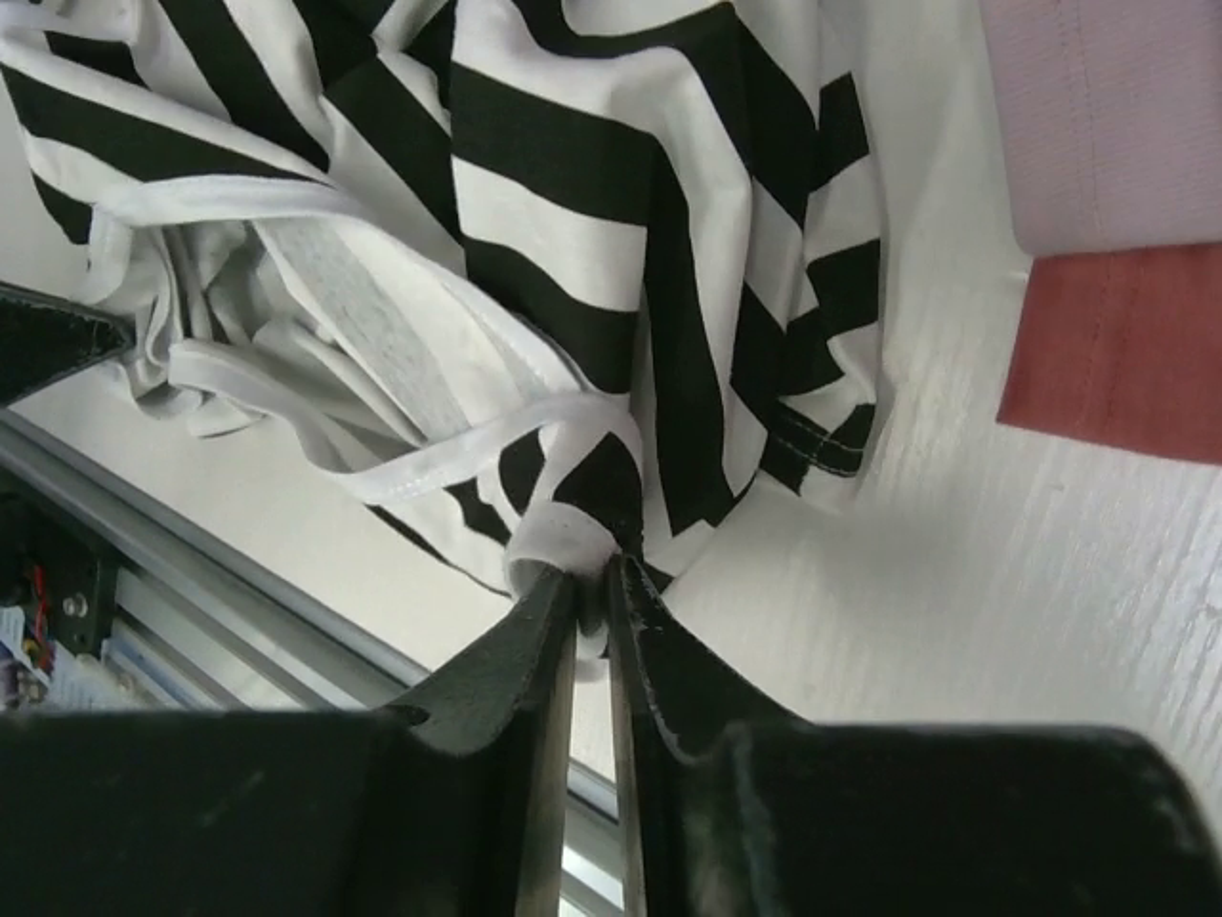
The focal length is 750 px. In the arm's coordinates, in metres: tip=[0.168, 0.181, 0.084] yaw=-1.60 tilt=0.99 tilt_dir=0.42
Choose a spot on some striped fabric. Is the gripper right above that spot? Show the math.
Striped fabric: pixel (541, 256)
Where the gripper would land: (725, 535)
Offset right in the picture: about -0.026 m
Offset up in the picture: about 0.068 m
Picture right, in the arm's axes = (cos(yaw), sin(yaw)) = (cos(-1.60), sin(-1.60)) = (-0.029, -1.000)
Picture up, in the arm's axes = (-sin(yaw), cos(yaw)) = (1.000, -0.029)
Move = offset right * picture right + offset up * picture up = -0.026 * (-0.029, -1.000) + 0.068 * (1.000, -0.029) = (0.069, 0.024) m
Goal = tip + move = (0.168, 0.181) + (0.069, 0.024) = (0.237, 0.205) m
Length of the move = sqrt(0.069^2 + 0.024^2) = 0.073 m
Lined up (within 0.02 m)? 0.073 >= 0.02, so no
